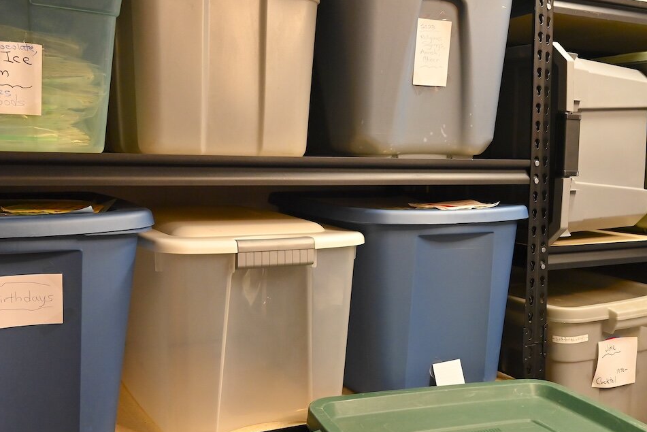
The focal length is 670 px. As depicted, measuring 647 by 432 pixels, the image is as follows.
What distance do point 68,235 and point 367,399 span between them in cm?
66

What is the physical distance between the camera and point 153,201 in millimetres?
1893

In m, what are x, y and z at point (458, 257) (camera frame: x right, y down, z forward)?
(0.32, 0.10, 1.56)

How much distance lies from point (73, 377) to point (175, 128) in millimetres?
484

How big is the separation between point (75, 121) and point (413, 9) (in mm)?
728

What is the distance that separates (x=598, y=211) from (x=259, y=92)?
991mm

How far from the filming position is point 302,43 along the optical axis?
4.55 ft

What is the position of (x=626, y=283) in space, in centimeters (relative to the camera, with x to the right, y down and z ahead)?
(92, 20, 198)

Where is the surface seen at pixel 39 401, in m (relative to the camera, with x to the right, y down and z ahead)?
(-0.49, 0.32, 1.23)

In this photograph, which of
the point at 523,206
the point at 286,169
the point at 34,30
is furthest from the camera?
the point at 523,206

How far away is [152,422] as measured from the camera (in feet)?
4.73

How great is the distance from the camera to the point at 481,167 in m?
1.58

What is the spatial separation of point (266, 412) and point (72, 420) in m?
0.38

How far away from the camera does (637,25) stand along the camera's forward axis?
185cm

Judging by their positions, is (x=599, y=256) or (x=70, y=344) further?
(x=599, y=256)

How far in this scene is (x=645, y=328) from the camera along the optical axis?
70.7 inches

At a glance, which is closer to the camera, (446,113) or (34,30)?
(34,30)

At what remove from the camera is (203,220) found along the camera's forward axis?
151cm

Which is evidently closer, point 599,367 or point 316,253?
point 316,253

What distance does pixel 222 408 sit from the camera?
54.7 inches

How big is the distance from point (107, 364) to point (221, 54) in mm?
617

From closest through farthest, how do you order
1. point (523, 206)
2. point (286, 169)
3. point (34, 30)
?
point (34, 30)
point (286, 169)
point (523, 206)

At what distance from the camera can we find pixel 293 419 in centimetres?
146
